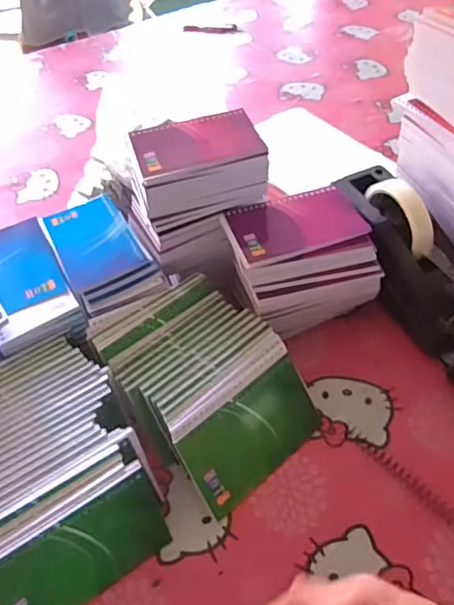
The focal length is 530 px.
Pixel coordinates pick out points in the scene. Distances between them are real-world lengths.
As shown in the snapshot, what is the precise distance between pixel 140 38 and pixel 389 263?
81.9 centimetres

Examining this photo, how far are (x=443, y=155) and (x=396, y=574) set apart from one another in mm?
380

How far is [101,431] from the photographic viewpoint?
46.1cm

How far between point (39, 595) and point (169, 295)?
262mm

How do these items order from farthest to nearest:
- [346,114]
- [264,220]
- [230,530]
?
[346,114], [264,220], [230,530]

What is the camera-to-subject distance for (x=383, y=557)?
1.546ft

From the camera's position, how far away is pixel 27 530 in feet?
1.36

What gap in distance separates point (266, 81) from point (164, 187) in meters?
0.54

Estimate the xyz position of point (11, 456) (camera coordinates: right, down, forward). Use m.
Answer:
(-0.176, 0.119, 0.452)

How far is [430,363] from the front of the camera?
56.3cm

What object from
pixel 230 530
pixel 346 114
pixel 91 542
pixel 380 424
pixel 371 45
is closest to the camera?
pixel 91 542

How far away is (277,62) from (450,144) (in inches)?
22.55

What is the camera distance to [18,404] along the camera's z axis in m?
0.48

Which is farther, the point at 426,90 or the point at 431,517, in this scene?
the point at 426,90

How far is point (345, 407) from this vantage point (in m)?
0.55

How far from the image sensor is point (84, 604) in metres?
0.46

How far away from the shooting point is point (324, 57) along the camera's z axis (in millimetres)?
989

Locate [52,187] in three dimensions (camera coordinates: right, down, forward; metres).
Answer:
(-0.264, -0.178, 0.771)

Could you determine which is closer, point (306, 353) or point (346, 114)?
point (306, 353)

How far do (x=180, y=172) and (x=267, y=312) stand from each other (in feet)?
0.54

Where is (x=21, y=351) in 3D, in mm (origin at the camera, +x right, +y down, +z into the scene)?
(-195, 40, 507)

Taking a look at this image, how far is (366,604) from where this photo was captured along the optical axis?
340mm

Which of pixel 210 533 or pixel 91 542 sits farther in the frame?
pixel 210 533
